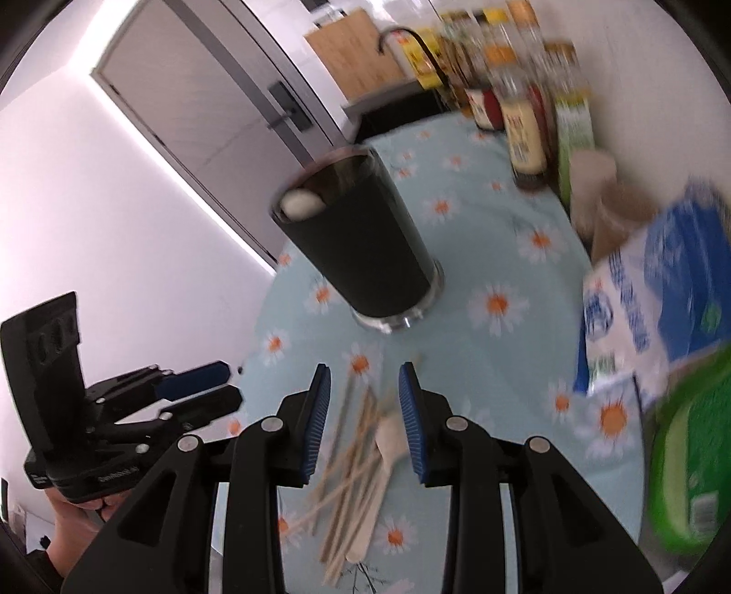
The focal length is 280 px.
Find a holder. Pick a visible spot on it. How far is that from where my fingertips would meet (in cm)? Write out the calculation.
Where the fingertips would meet: at (365, 380), depth ≈ 12.9 cm
Holder: at (360, 241), depth ≈ 22.0 cm
Forward = object depth - fingertip depth = 22.0 - 12.9 = 9.1 cm
Right of the fingertips ≈ -0.3 cm
Down from the fingertips ≈ -8.5 cm
Total distance = sqrt(forward^2 + right^2 + down^2) = sqrt(9.1^2 + (-0.3)^2 + (-8.5)^2) = 12.5 cm
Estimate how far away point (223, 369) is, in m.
0.182
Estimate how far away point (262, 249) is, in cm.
178.2
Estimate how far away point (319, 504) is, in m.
0.223
